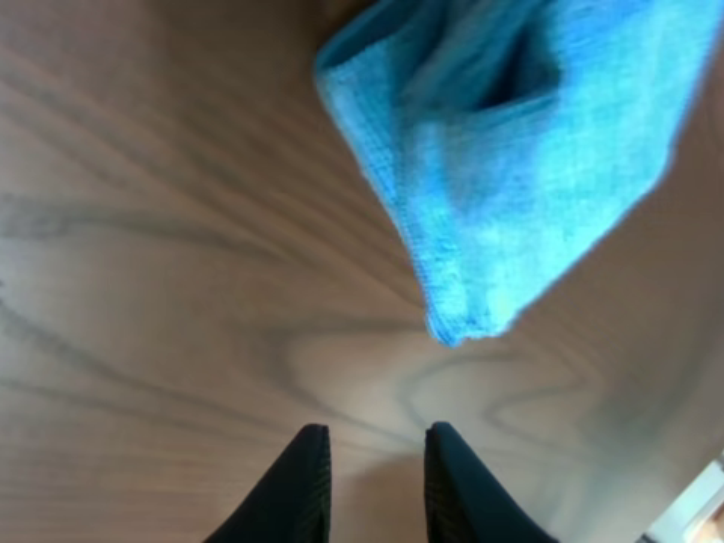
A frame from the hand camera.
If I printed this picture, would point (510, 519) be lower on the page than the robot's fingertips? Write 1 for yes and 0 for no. 1.
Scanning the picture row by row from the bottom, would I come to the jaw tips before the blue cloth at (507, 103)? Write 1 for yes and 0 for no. 1.
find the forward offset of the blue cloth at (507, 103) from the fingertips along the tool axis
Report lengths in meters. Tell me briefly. 0.064 m more.
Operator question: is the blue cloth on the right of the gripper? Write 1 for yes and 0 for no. 1
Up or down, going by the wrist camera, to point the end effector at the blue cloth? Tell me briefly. Go up.
